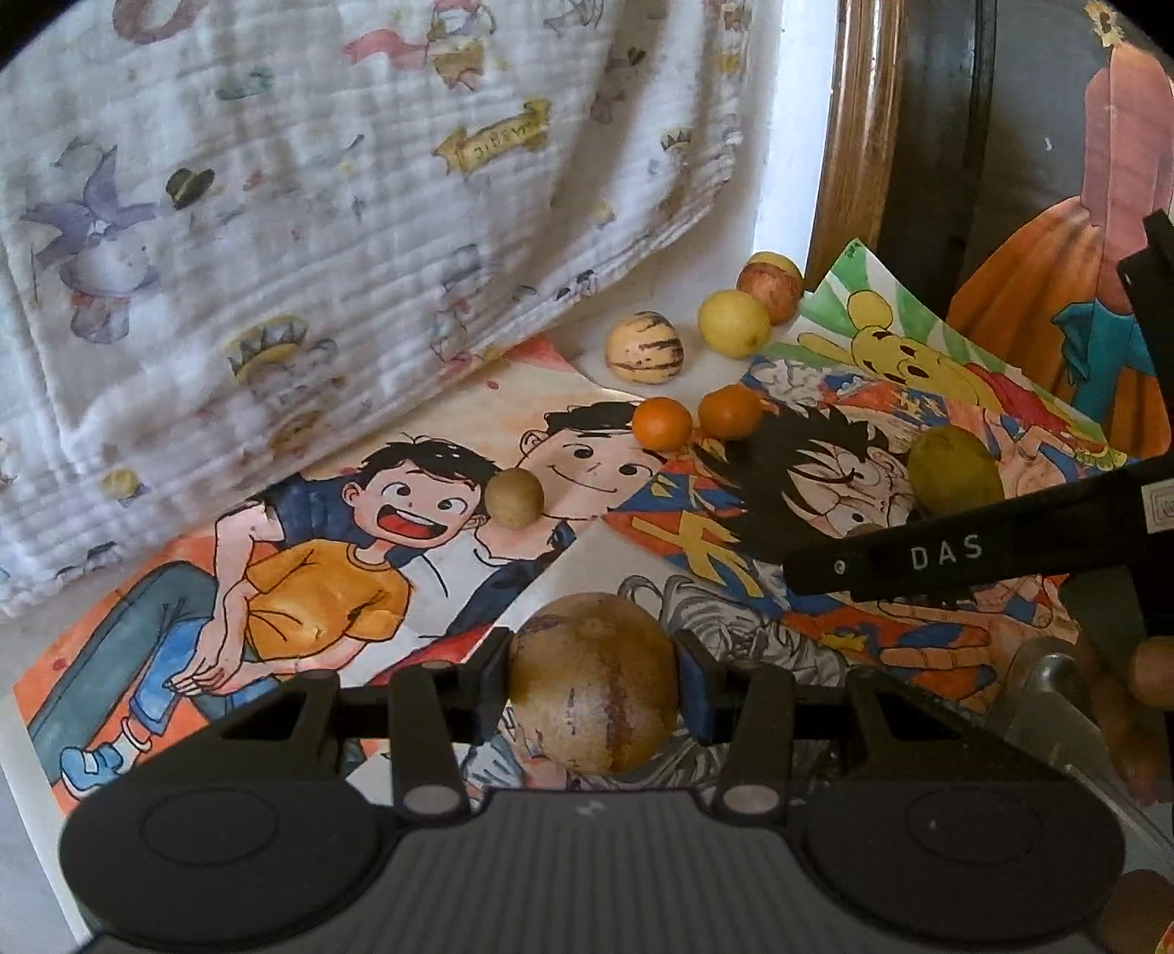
Set the gripper width for the large tan striped fruit at (642, 349): how wide is it?
A) 0.036 m
B) 0.073 m
C) 0.051 m
Answer: C
Tell me the distance between the camera and the large tan round fruit at (593, 667).
A) 0.287 m
B) 0.122 m
C) 0.187 m
Answer: B
What depth does the camera see the large tan striped fruit at (642, 349) at?
A) 0.091 m
B) 0.664 m
C) 0.342 m
D) 0.176 m
Answer: C
